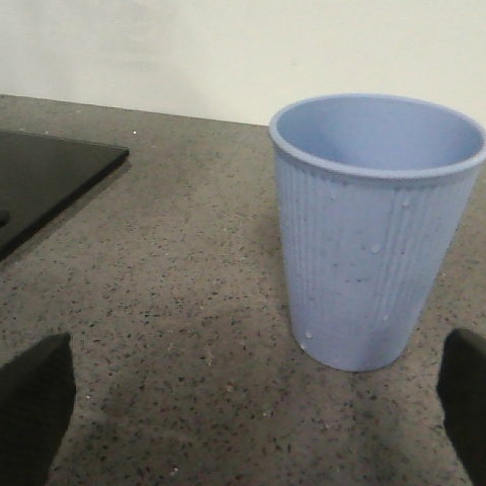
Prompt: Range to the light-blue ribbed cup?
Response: 0.151 m

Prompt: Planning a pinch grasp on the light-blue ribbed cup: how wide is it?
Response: 0.065 m

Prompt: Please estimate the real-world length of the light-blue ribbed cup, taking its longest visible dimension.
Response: 0.111 m

